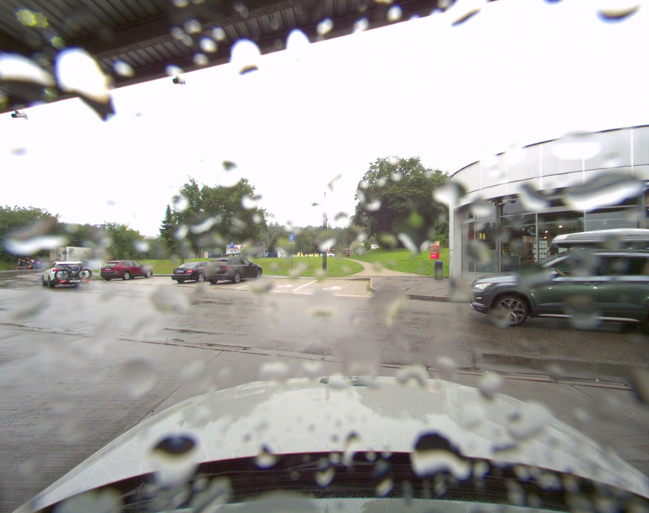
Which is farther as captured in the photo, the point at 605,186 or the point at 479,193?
the point at 479,193

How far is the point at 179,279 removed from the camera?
22163 millimetres

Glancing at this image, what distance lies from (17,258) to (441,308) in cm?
7566

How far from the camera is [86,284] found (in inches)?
780

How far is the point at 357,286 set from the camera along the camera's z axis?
16.1m

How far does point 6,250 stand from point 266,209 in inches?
1678

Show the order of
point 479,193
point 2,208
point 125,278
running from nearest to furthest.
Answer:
point 479,193 → point 125,278 → point 2,208

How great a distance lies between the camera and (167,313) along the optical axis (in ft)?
30.9

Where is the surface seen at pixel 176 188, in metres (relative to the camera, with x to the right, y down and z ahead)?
(-25.28, -11.48, 57.68)

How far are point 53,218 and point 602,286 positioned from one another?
82.5 m

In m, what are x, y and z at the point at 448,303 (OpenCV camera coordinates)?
(3.79, 1.41, 9.81)

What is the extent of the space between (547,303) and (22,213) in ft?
250

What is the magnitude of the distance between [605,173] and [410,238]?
123 ft

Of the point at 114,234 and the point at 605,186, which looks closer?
the point at 605,186

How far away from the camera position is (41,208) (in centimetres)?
6295

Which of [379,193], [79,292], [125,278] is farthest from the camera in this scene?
[379,193]

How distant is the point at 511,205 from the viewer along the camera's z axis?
1500 centimetres

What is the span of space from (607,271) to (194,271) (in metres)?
21.4

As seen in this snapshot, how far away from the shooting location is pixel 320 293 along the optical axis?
14182 millimetres

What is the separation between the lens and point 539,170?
11775 millimetres

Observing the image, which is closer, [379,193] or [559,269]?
[559,269]

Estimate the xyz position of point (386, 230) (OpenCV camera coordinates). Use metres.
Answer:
(8.83, -3.62, 45.97)

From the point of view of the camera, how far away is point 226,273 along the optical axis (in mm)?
20190
